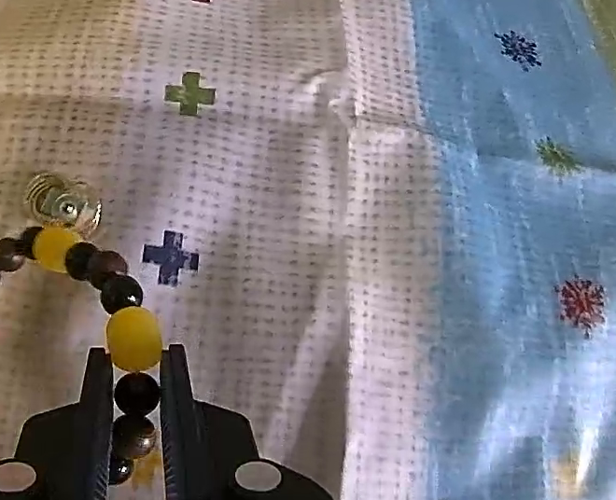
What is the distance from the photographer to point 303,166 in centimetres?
18.6

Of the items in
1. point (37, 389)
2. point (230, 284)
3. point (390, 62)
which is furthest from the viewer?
point (390, 62)

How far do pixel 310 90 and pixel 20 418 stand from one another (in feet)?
0.46

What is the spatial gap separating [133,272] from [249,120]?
0.06 meters

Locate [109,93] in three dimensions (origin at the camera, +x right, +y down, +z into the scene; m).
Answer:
(-0.065, -0.053, 0.180)

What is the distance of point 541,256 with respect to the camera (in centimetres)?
19.4

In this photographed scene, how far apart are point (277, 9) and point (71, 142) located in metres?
0.10

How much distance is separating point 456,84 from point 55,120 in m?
0.15

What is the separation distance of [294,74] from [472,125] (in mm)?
70

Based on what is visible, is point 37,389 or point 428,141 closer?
point 37,389

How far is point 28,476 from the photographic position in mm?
68

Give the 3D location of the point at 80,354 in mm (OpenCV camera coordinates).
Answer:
(-61, 30, 147)

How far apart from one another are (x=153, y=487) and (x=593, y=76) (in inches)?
10.01

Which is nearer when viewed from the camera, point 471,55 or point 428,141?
point 428,141

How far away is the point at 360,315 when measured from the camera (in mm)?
171

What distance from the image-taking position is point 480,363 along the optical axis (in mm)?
174

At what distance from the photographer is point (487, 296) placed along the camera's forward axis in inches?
7.18

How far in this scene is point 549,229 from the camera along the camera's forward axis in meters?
0.20

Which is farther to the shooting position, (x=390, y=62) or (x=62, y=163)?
(x=390, y=62)

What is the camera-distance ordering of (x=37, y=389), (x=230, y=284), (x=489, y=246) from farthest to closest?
1. (x=489, y=246)
2. (x=230, y=284)
3. (x=37, y=389)

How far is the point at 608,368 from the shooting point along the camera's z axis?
18.6cm

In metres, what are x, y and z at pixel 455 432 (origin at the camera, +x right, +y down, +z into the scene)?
(0.047, 0.054, 0.164)

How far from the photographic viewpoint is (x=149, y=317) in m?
0.12
